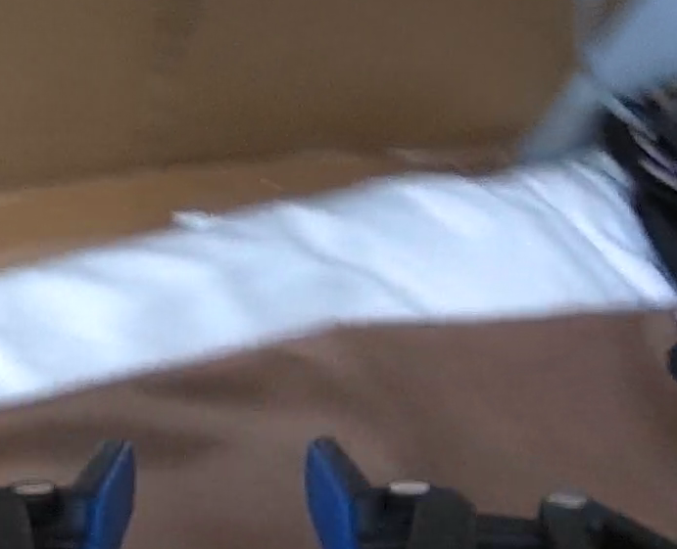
(1) Can you tell how far point (418,119) is from the camera, in inches? Digits only.
Solution: 14.5
(2) Which sits in front relative to the camera, point (644,275) or point (462,473)?
Solution: point (462,473)
(3) Estimate depth: the brown cloth near (324,377). Report lengths in inches. Digits only.
Solution: 10.0
(4) how far away is point (567,20) from the camera in this shot
Report lengths in inches. Digits only.
Solution: 13.5
(5) Tell me how far into the scene point (473,196) sits, measured from the camera. Report lengths in inches. Digits only.
Solution: 13.4
